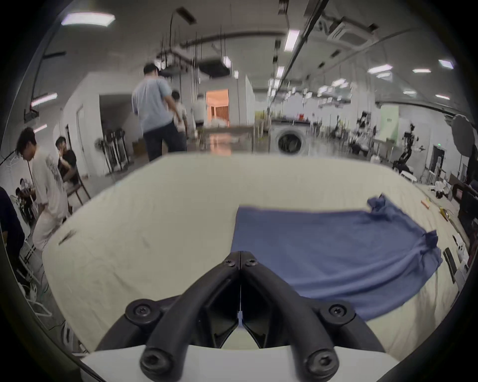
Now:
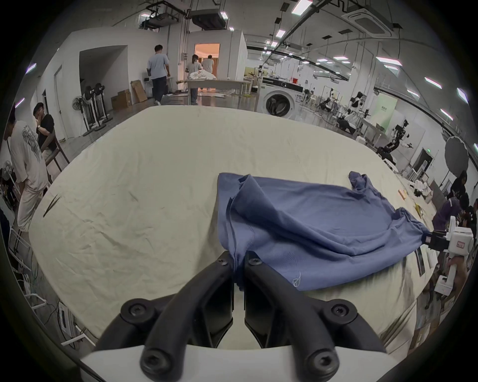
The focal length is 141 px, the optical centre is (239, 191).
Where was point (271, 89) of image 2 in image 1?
[281, 130]
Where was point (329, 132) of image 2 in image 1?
[342, 160]
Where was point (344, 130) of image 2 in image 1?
[358, 154]
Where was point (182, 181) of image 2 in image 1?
[193, 229]
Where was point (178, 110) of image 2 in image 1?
[193, 158]
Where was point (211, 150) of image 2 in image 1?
[224, 197]
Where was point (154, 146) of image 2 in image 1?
[169, 194]
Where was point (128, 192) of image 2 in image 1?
[141, 238]
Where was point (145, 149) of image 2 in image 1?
[159, 197]
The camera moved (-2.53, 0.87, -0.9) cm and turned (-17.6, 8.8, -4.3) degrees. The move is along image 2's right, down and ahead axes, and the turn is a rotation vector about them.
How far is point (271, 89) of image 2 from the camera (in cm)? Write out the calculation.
Match in image 1: (281, 130)
Lens distortion: too large to triangulate
Estimated depth ≈ 150.8 cm
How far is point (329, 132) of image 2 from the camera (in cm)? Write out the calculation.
Match in image 1: (342, 160)
Lens distortion: too large to triangulate
Estimated depth ≈ 83.9 cm
